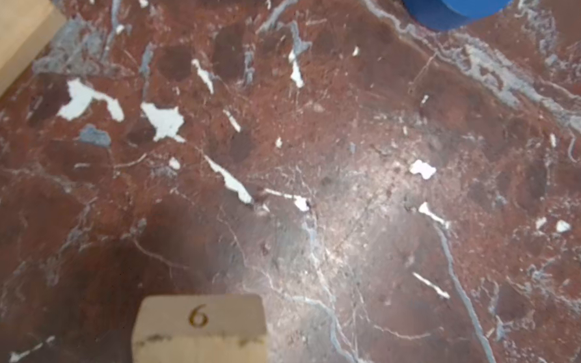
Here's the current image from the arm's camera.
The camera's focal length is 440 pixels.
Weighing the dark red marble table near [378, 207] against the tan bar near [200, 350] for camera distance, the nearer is the tan bar.
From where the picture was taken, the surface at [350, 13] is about 5.3 in away.
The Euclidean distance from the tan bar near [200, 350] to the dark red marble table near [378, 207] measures 3.2 in.
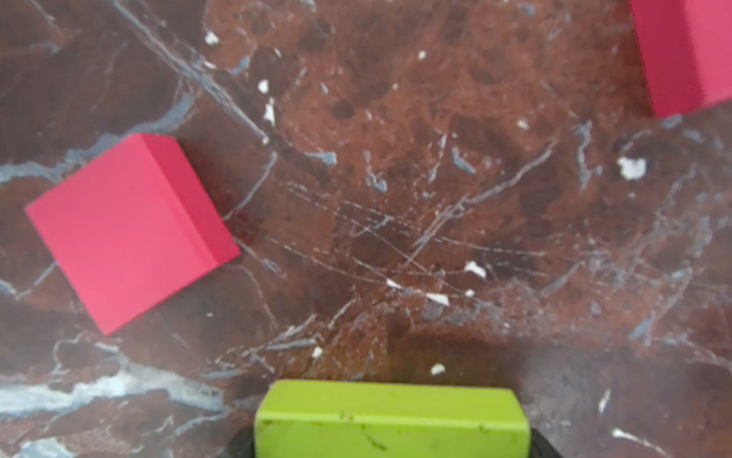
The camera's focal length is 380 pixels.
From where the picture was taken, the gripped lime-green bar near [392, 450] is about 3.2 in away.
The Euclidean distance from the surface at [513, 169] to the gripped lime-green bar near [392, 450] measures 2.5 in.
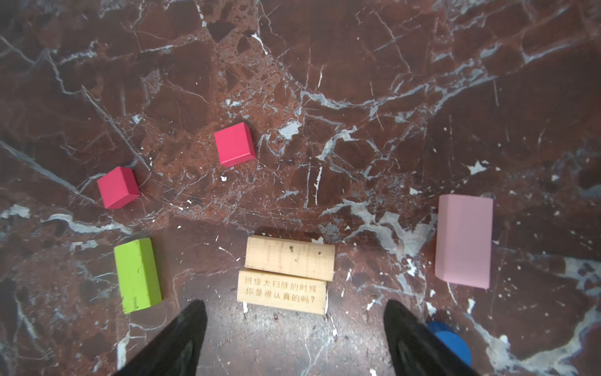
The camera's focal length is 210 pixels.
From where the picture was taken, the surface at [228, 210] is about 8.1 in away.
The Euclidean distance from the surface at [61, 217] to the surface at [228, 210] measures 8.1 in.
